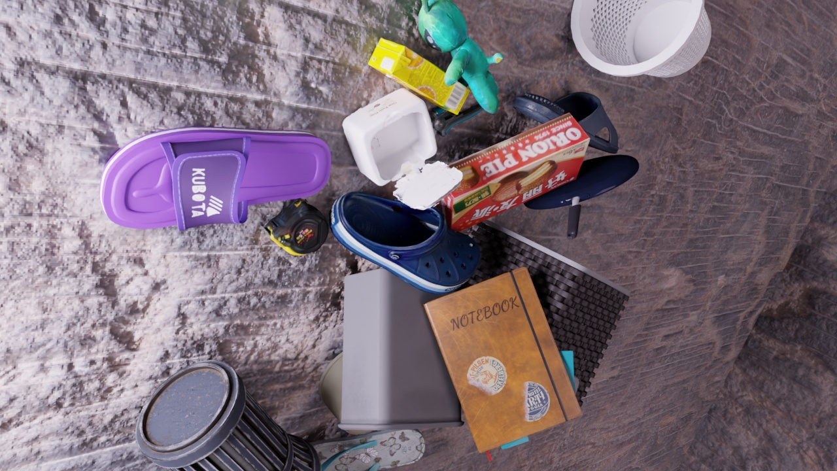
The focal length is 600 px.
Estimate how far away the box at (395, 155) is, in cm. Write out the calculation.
Edge pixels: (374, 101), (430, 208)
Real size ~ 15.9 cm
Size in the image = sqrt((430 - 374)**2 + (208 - 101)**2) = 121 px
Distance from the camera = focal length * real size / size in the image = 600 * 15.9 / 121 = 78.8 cm
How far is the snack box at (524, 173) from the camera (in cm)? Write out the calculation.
Edge pixels: (441, 205), (589, 138)
Real size ~ 25.0 cm
Size in the image = sqrt((589 - 441)**2 + (205 - 138)**2) = 162 px
Distance from the camera = focal length * real size / size in the image = 600 * 25.0 / 162 = 92.6 cm
